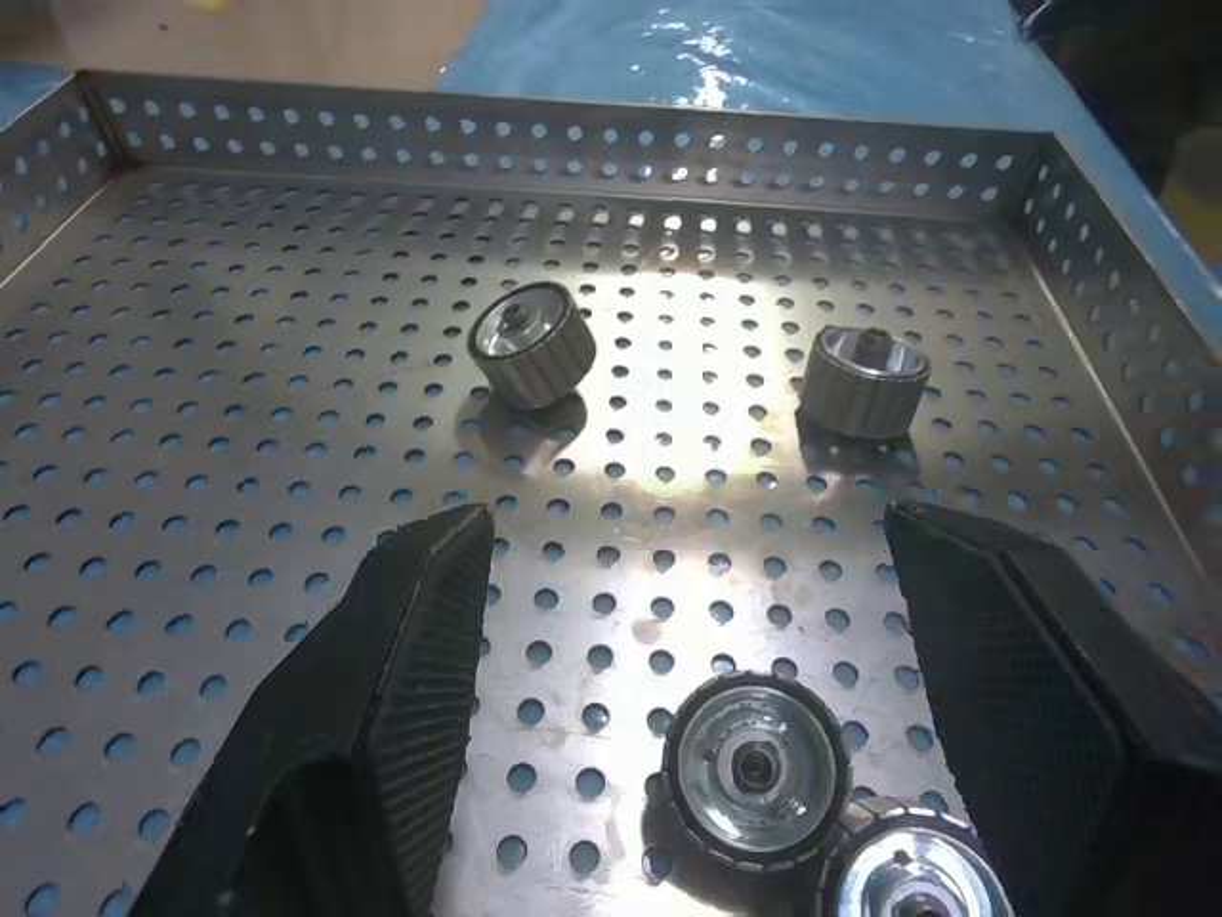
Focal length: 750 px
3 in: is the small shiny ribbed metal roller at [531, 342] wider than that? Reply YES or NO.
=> NO
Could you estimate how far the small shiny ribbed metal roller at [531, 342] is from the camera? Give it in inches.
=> 8.5 in
